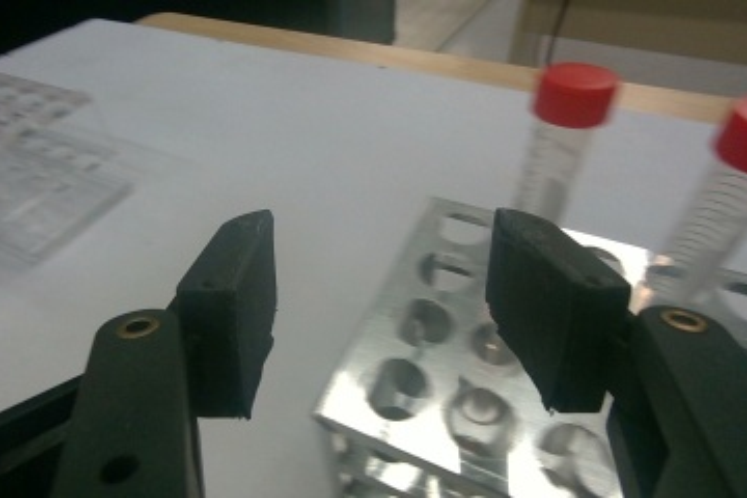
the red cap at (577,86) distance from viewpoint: 11.6 cm
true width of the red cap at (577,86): 1.8 cm
